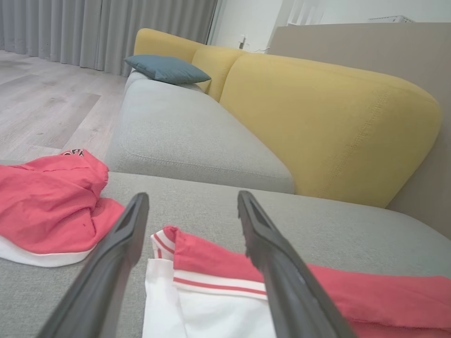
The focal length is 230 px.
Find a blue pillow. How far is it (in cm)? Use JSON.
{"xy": [167, 69], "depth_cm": 154.7}
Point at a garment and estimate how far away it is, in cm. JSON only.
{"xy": [25, 212], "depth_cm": 22.8}
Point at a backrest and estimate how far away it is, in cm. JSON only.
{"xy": [345, 120], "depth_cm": 62.7}
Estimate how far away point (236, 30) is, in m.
2.303
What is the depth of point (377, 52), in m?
0.885
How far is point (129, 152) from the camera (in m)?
0.580
